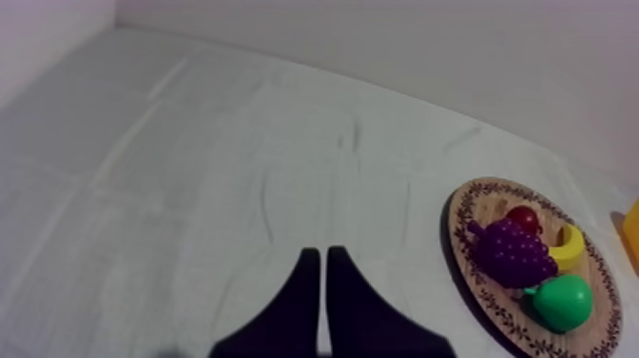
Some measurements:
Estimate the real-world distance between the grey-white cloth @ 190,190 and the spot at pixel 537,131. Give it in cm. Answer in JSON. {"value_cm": 70.0}
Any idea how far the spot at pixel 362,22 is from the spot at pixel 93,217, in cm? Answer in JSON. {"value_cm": 52.6}
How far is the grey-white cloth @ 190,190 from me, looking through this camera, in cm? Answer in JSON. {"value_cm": 36.8}
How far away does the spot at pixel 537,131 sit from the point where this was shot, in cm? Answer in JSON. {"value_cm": 69.3}
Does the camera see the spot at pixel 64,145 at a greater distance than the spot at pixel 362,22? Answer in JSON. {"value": false}
